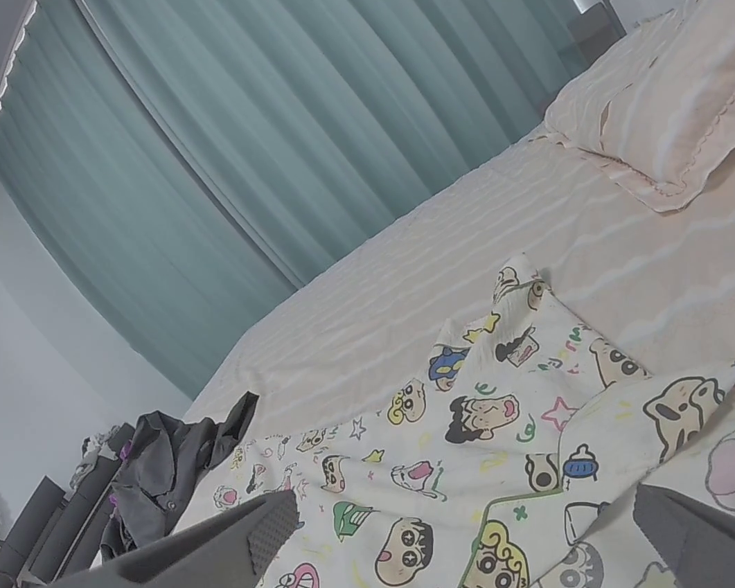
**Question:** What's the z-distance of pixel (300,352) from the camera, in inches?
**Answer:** 30in.

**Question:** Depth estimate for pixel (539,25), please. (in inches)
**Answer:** 44in.

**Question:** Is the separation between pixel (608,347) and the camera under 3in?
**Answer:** No.

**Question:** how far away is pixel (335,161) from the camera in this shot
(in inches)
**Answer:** 62in.

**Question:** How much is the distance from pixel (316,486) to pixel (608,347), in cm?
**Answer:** 28cm.

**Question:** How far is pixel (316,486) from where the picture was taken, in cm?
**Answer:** 32cm.

